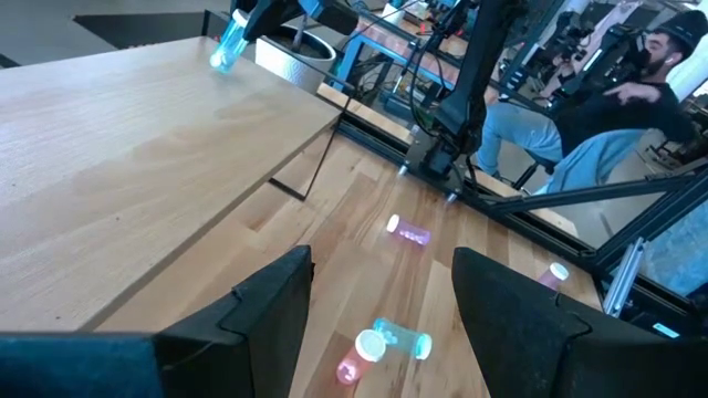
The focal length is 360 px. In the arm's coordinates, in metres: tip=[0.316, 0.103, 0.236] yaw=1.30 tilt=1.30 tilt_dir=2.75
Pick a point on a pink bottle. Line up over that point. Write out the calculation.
Pink bottle: pixel (399, 227)
Going straight down, the gripper lands: below the picture
Gap right in the picture ≈ 0.154 m
Gap up in the picture ≈ 0.331 m
Picture right, in the arm's axes = (cos(yaw), sin(yaw)) = (cos(1.30), sin(1.30)) = (0.267, 0.964)
Picture up, in the arm's axes = (-sin(yaw), cos(yaw)) = (-0.964, 0.267)
Move = gap right × picture right + gap up × picture up = 0.154 × (0.267, 0.964) + 0.331 × (-0.964, 0.267) = (-0.278, 0.237) m
Goal = tip + move = (0.316, 0.103) + (-0.278, 0.237) = (0.038, 0.340) m
Length of the move = √((-0.278)² + 0.237²) = 0.365 m
Lined up before the move (within 0.02 m)? 0.365 ≥ 0.02, so no
